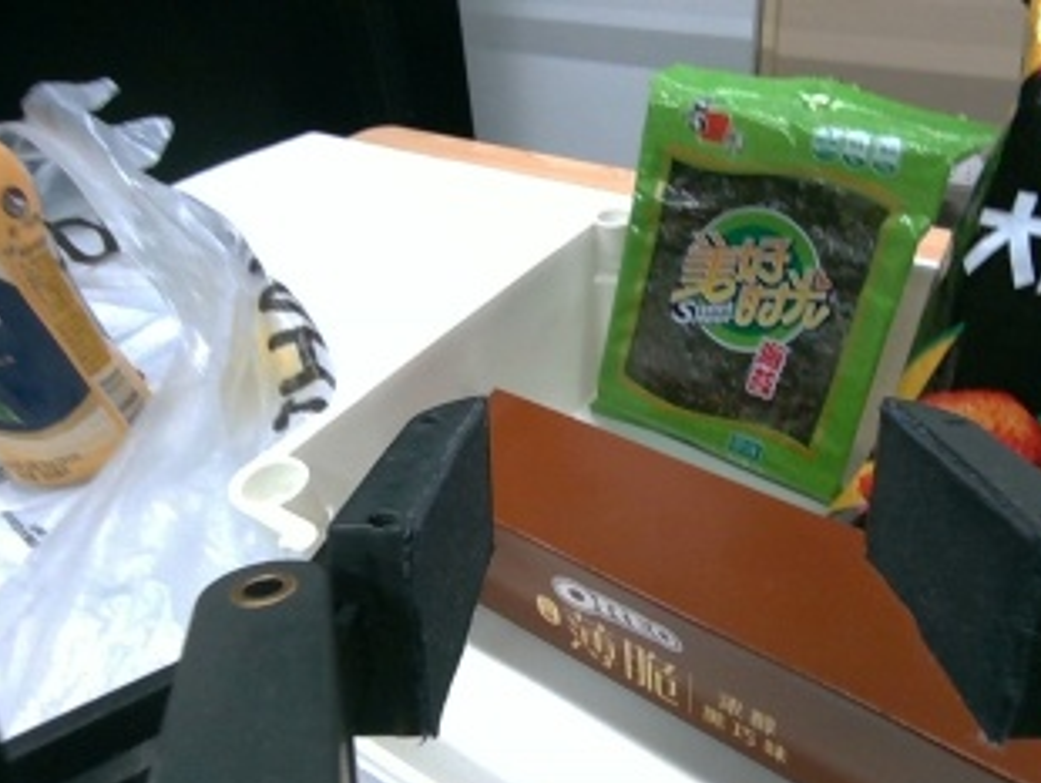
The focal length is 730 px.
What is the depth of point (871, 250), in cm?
23.5
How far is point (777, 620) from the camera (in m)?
0.174
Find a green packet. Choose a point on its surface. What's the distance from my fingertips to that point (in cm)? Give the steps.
Where the fingertips would meet: pixel (677, 445), depth ≈ 11.2 cm
Green packet: pixel (797, 169), depth ≈ 24.0 cm
Ahead = object depth - fingertip depth = 24.0 - 11.2 = 12.8 cm
Right of the fingertips ≈ 5.0 cm
Down from the fingertips ≈ -8.3 cm
Distance = √(ahead² + right² + down²) = √(12.8² + 5.0² + (-8.3)²) = 16.1 cm
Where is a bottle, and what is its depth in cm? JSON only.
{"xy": [48, 388], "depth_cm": 28.0}
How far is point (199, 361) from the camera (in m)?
0.207
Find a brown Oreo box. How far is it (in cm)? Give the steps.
Location: (703, 589)
Edges: (709, 735), (829, 517)
Apparent size = √((829 - 709)² + (735 - 517)²) = 249 px
Real size ≈ 6.8 cm
Depth = focal length · real size / apparent size = 730 · 6.8 / 249 = 19.9 cm
